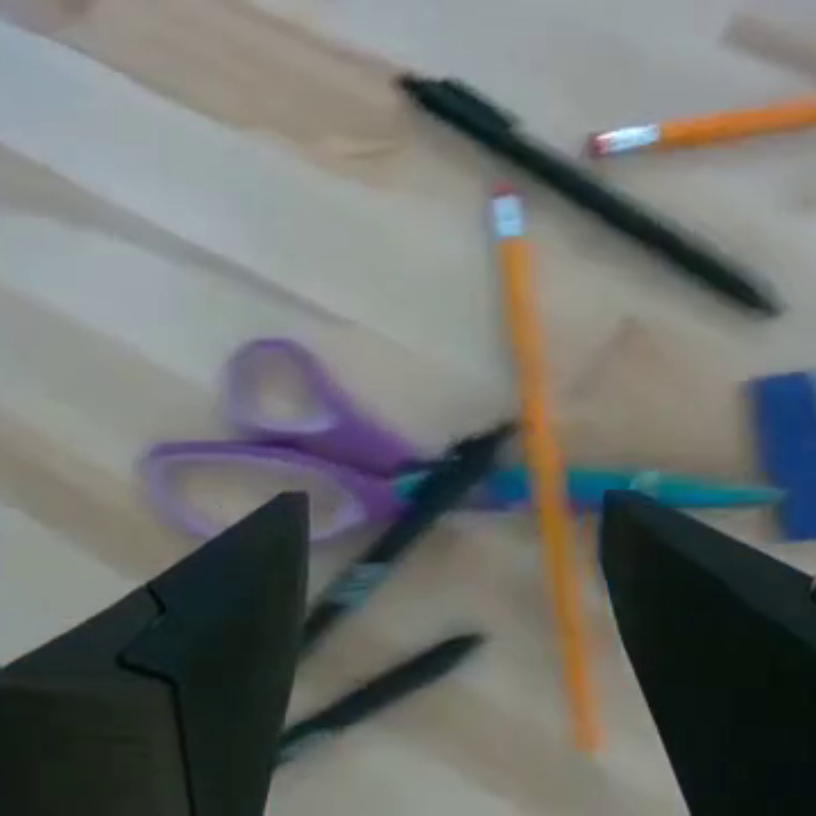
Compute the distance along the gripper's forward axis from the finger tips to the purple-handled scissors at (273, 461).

around 5.7 in

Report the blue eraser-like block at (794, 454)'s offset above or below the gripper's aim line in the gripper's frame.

down 1.4 in

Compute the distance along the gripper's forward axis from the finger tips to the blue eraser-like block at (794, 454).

around 4.1 in

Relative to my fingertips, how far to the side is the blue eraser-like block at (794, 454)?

right 4.2 in

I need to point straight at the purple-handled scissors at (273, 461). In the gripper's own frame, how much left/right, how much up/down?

left 2.2 in / down 2.2 in

